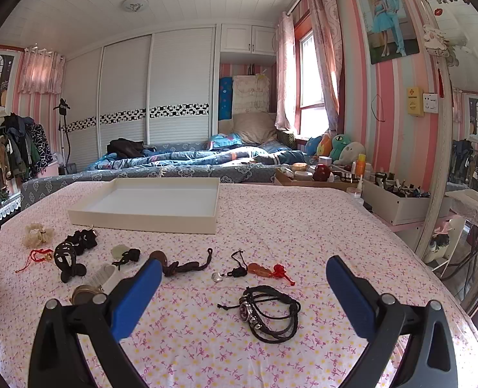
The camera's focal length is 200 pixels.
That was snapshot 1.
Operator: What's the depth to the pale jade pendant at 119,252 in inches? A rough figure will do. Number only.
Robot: 10
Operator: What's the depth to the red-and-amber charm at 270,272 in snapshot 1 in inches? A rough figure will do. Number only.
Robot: 9
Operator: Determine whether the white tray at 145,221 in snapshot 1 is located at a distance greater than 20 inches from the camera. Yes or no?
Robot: No
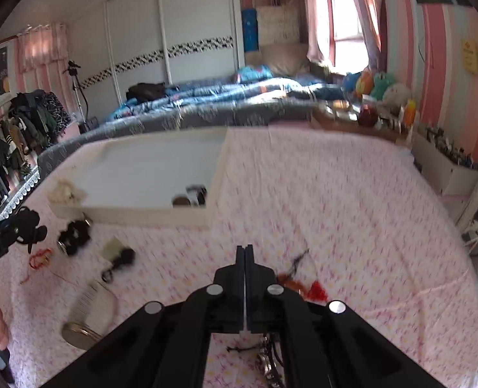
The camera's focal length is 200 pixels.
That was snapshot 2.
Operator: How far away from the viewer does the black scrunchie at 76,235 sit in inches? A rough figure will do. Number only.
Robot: 8
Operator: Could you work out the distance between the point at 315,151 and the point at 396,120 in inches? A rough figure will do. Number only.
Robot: 18
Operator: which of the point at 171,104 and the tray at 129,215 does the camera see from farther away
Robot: point at 171,104
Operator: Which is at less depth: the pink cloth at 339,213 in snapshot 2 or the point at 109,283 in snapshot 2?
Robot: point at 109,283 in snapshot 2
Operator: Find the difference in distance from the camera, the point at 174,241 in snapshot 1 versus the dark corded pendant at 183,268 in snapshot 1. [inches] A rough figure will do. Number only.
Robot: 3
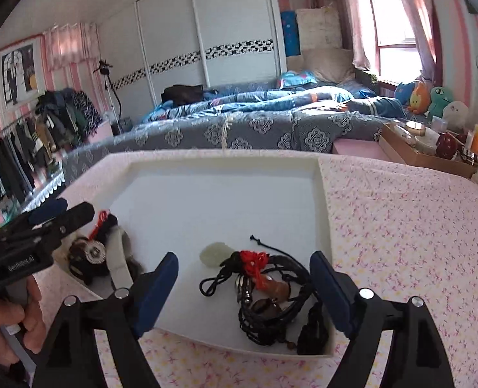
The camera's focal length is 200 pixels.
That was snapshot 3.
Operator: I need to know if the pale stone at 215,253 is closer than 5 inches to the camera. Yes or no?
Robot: No
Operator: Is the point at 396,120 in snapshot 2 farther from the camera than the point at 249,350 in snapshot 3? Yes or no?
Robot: Yes
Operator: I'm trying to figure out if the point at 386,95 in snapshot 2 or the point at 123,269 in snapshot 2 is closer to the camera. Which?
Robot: point at 123,269 in snapshot 2
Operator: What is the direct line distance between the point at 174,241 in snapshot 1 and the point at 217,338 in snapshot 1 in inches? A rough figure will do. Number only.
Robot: 7
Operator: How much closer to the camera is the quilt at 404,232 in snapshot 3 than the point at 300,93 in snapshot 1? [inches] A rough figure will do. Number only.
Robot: 82
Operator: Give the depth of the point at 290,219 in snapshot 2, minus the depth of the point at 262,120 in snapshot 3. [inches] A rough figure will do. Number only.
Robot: -17
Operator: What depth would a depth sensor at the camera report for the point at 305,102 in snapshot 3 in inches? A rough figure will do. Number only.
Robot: 44
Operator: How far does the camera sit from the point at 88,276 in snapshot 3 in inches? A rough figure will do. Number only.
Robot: 6
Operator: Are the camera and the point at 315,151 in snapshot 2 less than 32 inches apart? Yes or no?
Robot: Yes
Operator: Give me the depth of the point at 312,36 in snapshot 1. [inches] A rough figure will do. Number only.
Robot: 70
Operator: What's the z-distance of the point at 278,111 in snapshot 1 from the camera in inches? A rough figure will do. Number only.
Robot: 88
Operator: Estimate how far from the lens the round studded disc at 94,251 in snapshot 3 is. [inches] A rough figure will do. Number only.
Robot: 6
